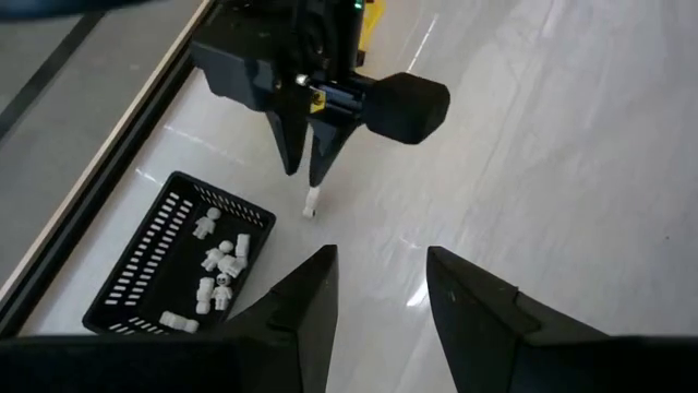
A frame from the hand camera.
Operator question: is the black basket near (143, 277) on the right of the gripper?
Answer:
no
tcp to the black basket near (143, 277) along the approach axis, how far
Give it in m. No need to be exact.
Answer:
0.20 m
